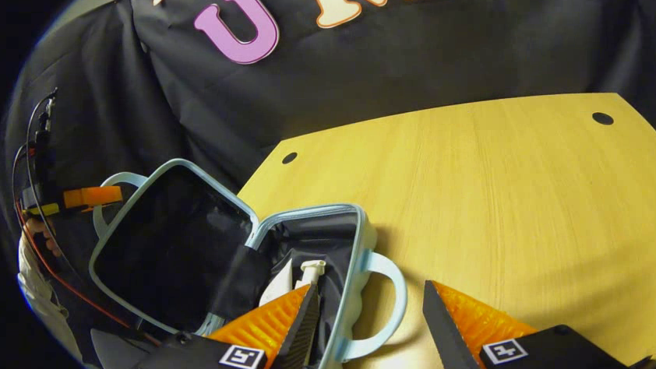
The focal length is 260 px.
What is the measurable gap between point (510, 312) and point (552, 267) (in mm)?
89

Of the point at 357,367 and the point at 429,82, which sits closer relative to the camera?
the point at 357,367

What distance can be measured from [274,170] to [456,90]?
24.24 inches

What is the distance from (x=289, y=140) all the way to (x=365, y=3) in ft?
2.017

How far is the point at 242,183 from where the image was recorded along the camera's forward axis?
1.230 meters

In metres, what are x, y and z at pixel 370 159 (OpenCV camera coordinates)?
(0.101, -0.067, 0.592)

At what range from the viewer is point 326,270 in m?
0.380

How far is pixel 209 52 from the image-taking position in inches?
27.81

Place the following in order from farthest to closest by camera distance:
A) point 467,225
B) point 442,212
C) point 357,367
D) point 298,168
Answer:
1. point 298,168
2. point 442,212
3. point 467,225
4. point 357,367

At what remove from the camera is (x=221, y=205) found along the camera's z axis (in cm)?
46.3

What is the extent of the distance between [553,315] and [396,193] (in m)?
0.366

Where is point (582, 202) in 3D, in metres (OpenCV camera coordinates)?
(0.382, 0.031, 0.232)

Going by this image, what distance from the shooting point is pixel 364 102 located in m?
0.708

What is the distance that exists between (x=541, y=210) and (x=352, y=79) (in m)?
0.601

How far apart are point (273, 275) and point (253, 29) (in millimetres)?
745

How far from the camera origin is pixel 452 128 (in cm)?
53.4

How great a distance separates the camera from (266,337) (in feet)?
0.285

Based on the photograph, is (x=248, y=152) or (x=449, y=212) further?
(x=248, y=152)

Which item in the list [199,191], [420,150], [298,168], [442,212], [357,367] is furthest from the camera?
[298,168]

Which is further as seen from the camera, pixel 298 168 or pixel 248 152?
pixel 248 152

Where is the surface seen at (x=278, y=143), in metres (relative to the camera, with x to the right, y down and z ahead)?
(-0.199, -0.182, 0.975)

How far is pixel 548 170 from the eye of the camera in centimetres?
31.1

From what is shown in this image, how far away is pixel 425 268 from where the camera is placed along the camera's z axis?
1.042ft
